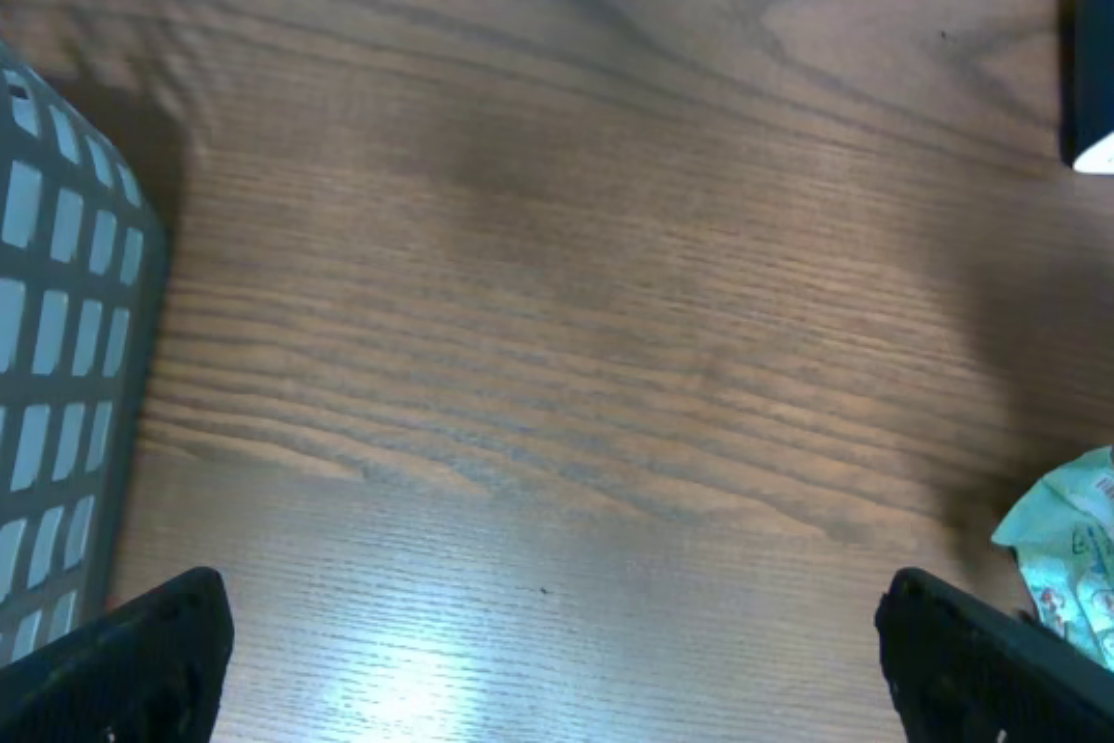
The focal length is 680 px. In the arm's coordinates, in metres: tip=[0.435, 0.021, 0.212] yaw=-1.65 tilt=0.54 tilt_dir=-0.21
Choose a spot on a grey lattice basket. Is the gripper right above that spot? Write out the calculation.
Grey lattice basket: at (19, 233)
Spot straight below the gripper: (508, 482)
Offset right in the picture ≈ -0.142 m
Offset up in the picture ≈ 0.079 m
Picture right, in the arm's axes = (cos(yaw), sin(yaw)) = (cos(-1.65), sin(-1.65)) = (-0.079, -0.997)
Picture up, in the arm's axes = (-sin(yaw), cos(yaw)) = (0.997, -0.079)
Move = offset right × picture right + offset up × picture up = -0.142 × (-0.079, -0.997) + 0.079 × (0.997, -0.079) = (0.090, 0.135) m
Goal = tip + move = (0.435, 0.021) + (0.090, 0.135) = (0.525, 0.156) m
Length of the move = √(0.090² + 0.135²) = 0.162 m
Lined up (within 0.02 m)? 0.162 ≥ 0.02, so no
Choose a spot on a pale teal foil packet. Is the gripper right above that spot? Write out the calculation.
Pale teal foil packet: at (1071, 528)
Spot straight below the gripper: (508, 482)
Offset right in the picture ≈ 0.250 m
Offset up in the picture ≈ -0.018 m
Picture right, in the arm's axes = (cos(yaw), sin(yaw)) = (cos(-1.65), sin(-1.65)) = (-0.079, -0.997)
Picture up, in the arm's axes = (-sin(yaw), cos(yaw)) = (0.997, -0.079)
Move = offset right × picture right + offset up × picture up = 0.250 × (-0.079, -0.997) + (-0.018) × (0.997, -0.079) = (-0.038, -0.248) m
Goal = tip + move = (0.435, 0.021) + (-0.038, -0.248) = (0.397, -0.227) m
Length of the move = √((-0.038)² + (-0.248)²) = 0.251 m
Lined up (within 0.02 m)? 0.251 ≥ 0.02, so no
